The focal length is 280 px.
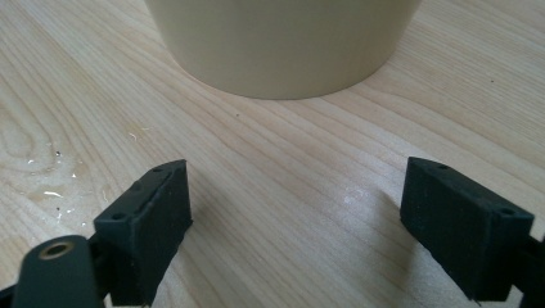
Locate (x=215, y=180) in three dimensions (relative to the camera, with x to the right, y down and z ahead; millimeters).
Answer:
(-22, 10, 110)

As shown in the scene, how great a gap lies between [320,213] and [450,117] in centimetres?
7.6

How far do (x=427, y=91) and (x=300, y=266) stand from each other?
3.93 inches

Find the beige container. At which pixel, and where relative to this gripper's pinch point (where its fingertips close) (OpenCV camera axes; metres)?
[283, 44], offset (-0.005, -0.046, -0.011)

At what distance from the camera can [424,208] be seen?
0.079m

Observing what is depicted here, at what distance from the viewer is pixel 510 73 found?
0.137 meters

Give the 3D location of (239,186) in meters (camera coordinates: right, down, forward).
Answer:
(-0.013, 0.013, 0.108)

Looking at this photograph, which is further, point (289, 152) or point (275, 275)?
point (289, 152)

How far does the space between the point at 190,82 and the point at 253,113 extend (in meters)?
0.036

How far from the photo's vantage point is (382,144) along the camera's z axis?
0.117 meters

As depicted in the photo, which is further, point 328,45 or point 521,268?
point 328,45

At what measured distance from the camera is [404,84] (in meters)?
0.133

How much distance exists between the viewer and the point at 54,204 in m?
0.104

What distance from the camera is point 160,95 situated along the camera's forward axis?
13.0 cm

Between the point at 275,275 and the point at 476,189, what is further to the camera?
the point at 275,275

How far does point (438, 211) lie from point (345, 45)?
0.068m

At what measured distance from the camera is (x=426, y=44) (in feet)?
0.482

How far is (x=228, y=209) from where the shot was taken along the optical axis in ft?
0.341
